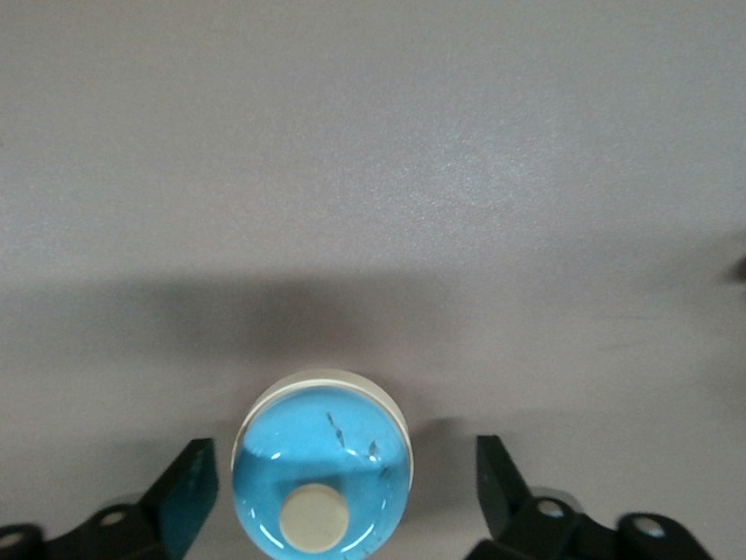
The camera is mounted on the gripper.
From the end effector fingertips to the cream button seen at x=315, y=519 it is 4.2cm.
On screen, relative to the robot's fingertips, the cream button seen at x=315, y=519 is lower.
